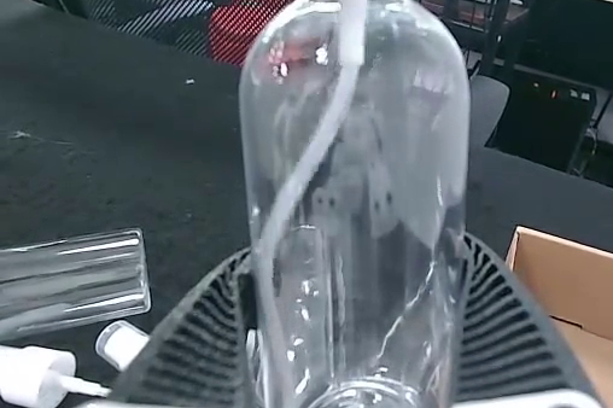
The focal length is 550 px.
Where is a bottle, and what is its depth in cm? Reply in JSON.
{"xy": [355, 88], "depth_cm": 12.1}
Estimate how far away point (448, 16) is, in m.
1.518
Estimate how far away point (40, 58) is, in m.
0.590
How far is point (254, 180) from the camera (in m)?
0.135
